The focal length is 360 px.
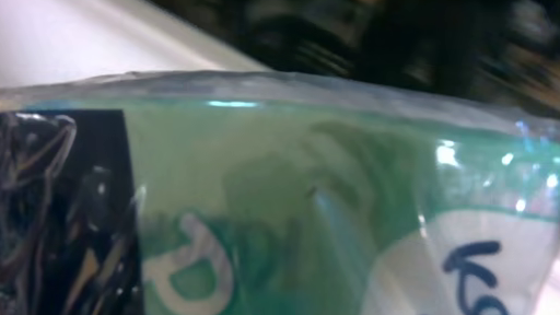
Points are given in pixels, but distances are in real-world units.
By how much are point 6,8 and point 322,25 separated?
1.748ft

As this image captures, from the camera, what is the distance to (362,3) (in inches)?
25.74

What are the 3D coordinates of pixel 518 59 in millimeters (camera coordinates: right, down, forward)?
(401, -165, 618)

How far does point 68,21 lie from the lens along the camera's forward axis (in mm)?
487

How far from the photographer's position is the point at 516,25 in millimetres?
602

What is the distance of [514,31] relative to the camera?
23.88 inches

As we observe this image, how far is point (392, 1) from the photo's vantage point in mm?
639

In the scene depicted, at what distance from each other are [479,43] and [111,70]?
60.3 cm

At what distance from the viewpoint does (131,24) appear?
1.517ft

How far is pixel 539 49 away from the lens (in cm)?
60.5

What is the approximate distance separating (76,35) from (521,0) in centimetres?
69.2

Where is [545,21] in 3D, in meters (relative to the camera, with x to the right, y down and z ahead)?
(0.423, -0.218, 0.589)

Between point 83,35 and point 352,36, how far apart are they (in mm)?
462

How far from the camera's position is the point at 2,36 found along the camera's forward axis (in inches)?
21.80

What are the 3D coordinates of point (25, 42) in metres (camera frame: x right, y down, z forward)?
(-0.408, -0.185, 0.539)

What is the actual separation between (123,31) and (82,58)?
0.300 feet

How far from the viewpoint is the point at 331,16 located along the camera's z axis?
676 mm

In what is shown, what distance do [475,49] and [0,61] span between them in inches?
32.68

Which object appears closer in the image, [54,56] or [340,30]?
[54,56]
